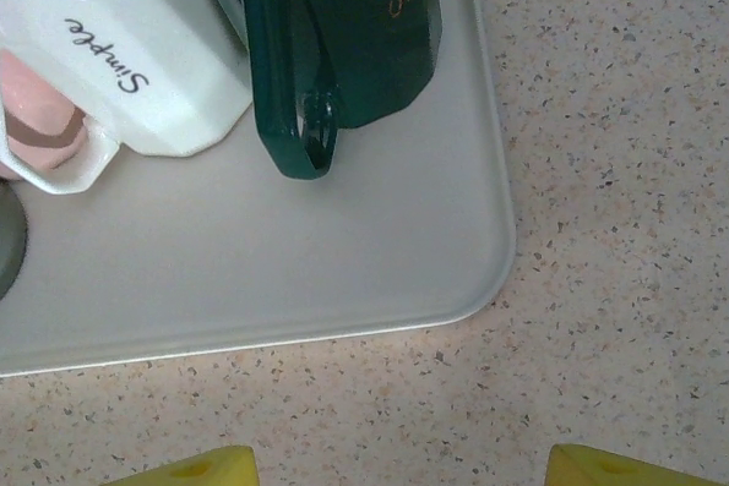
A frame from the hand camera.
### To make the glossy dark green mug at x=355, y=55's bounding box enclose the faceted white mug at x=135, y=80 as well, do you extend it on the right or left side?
Left

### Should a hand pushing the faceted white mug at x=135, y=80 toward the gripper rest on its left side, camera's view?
Yes

